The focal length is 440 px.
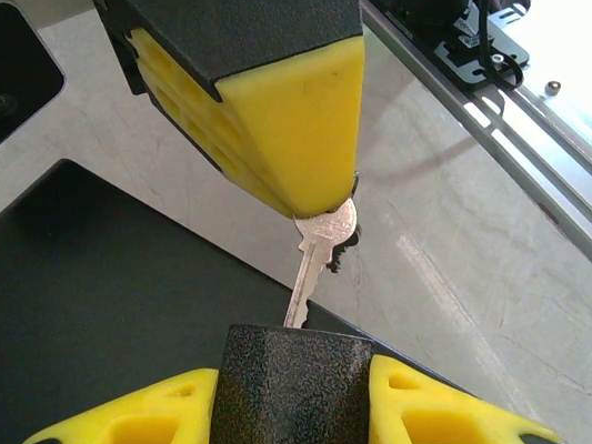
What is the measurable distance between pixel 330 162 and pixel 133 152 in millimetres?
297

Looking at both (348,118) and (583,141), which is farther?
(583,141)

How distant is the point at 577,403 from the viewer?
0.253 m

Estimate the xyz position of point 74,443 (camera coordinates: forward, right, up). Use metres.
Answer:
(0.060, -0.032, -0.032)

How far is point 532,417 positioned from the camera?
9.83 inches

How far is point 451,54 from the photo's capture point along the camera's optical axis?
1.267ft

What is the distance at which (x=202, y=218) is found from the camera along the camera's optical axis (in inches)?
12.78

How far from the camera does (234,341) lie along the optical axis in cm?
8.6

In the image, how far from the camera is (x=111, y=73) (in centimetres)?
40.7

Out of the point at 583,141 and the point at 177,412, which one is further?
the point at 583,141

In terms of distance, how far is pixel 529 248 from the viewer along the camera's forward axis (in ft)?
0.991

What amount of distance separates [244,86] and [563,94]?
1.224 ft

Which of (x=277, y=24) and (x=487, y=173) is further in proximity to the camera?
(x=487, y=173)

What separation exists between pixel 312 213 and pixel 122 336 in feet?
0.182

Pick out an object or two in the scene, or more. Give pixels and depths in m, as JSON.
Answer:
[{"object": "padlock", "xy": [291, 413], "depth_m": 0.078}, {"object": "silvery key", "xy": [315, 258], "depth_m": 0.106}]

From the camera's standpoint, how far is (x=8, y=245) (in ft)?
0.395

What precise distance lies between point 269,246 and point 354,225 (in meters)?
0.203

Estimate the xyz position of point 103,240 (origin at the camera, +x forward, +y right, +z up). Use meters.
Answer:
(0.121, -0.054, -0.005)
